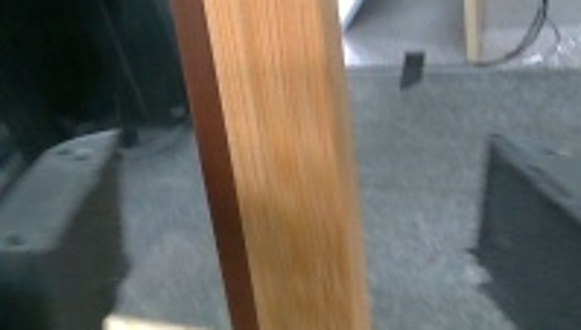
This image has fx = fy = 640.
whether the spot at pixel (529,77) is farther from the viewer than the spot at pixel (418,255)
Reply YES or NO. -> YES
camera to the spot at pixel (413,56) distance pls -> 5.2 ft
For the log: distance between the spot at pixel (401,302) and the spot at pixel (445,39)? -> 2.5 ft
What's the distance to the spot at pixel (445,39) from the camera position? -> 5.2 ft
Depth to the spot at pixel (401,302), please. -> 3.6 ft
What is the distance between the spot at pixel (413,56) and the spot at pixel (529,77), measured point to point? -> 0.9 ft
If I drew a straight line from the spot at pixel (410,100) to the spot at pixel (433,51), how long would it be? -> 0.6 ft
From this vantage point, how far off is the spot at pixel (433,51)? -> 5.2 ft
